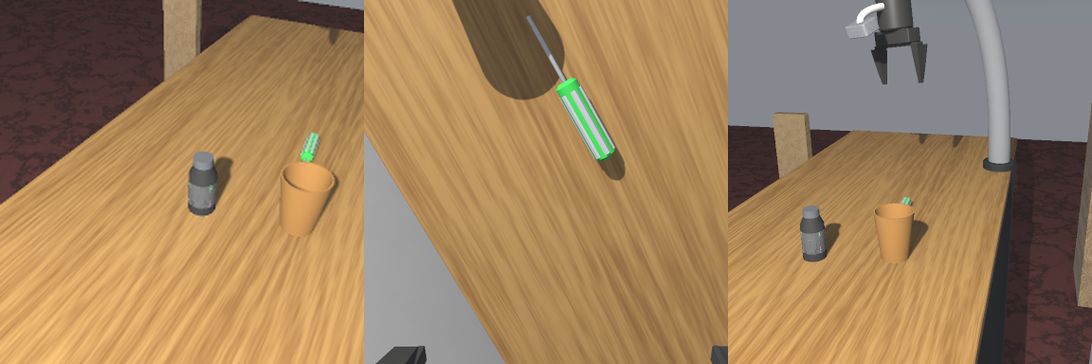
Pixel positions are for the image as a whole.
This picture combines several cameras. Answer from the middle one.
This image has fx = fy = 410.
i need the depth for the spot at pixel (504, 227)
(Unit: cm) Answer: I'd say 43.9 cm.
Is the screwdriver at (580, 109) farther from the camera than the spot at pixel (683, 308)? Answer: no
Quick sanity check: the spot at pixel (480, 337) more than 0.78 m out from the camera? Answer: yes
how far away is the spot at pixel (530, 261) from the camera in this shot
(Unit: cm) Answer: 44.8 cm.
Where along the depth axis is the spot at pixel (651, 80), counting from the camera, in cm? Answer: The camera is 36.3 cm from the spot at pixel (651, 80).
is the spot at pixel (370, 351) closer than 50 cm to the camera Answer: no
